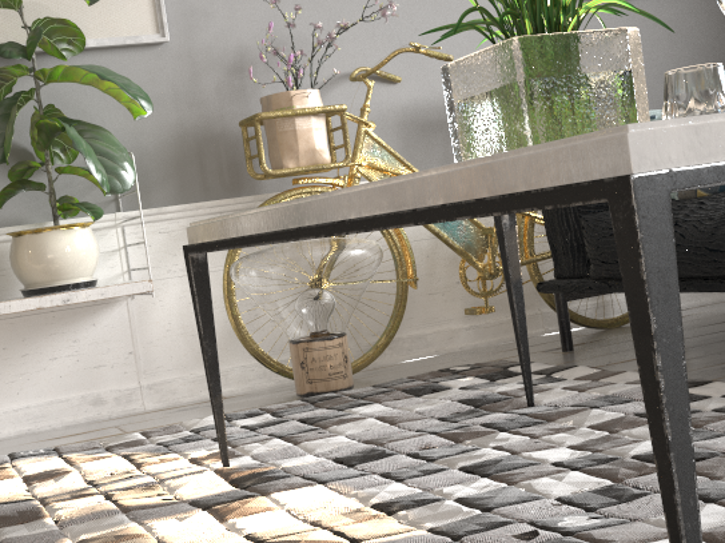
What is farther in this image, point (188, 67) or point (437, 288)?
point (437, 288)

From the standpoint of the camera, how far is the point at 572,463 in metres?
1.97

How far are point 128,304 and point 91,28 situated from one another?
83 centimetres

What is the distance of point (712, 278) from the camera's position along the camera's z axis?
9.36 feet

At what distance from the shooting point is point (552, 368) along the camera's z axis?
3.05 m

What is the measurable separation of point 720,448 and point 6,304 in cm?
193

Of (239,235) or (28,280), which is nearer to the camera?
(239,235)

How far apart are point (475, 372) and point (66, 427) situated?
1.19 meters

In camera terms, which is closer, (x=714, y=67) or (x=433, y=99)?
(x=714, y=67)

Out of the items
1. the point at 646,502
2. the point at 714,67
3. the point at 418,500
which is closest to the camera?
the point at 714,67

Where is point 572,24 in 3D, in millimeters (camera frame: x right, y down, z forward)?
(302, -357, 1715)

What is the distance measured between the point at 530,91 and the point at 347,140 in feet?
6.35

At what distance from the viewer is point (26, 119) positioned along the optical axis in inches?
134

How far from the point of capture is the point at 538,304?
4.08 m

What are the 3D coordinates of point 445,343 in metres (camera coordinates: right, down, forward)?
(0.27, 0.24, 3.92)

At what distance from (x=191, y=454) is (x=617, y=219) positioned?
5.58ft

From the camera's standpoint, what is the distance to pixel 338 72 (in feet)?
11.8

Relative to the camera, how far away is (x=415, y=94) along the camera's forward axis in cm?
391

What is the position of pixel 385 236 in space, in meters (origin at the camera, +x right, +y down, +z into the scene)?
(0.07, -0.11, 3.64)

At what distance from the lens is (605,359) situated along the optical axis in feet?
10.6

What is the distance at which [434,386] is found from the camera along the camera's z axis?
302cm

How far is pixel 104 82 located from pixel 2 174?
17.6 inches

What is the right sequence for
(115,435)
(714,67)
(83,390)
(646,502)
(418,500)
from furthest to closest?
(83,390), (115,435), (418,500), (646,502), (714,67)
